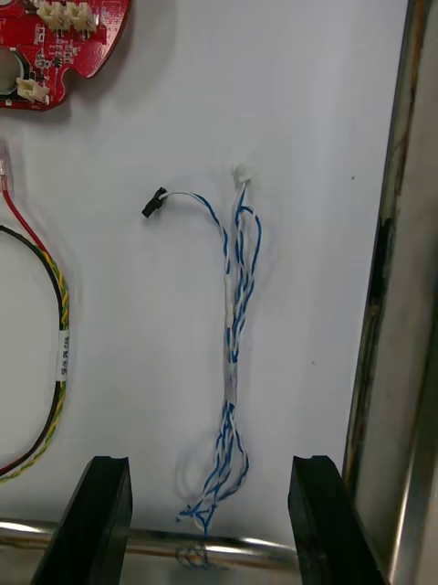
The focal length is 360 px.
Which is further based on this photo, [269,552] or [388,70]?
[269,552]

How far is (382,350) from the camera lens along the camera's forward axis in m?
0.15

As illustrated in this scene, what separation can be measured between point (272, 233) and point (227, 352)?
0.06 metres

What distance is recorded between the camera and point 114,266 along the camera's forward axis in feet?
0.51

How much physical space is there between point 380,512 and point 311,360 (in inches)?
2.68

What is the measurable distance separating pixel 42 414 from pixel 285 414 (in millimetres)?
112

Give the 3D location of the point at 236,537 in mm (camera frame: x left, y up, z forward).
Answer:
(-12, -119, 172)

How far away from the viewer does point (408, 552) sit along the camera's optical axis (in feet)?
0.46

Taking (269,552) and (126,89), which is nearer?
(126,89)

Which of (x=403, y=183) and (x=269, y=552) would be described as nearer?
(x=403, y=183)

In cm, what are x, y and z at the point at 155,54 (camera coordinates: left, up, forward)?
(2.2, 9.6, 14.4)

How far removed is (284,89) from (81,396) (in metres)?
0.16

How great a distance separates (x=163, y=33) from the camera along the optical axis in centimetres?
14.2

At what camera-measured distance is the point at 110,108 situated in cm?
14.7

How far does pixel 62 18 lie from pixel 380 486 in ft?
0.73

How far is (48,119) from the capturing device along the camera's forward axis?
148mm

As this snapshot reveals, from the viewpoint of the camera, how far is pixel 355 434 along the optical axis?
16.2cm

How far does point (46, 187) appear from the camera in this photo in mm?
152

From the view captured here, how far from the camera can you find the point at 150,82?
145 mm

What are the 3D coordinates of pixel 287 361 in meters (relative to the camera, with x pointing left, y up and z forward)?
(-0.034, -0.031, 0.160)
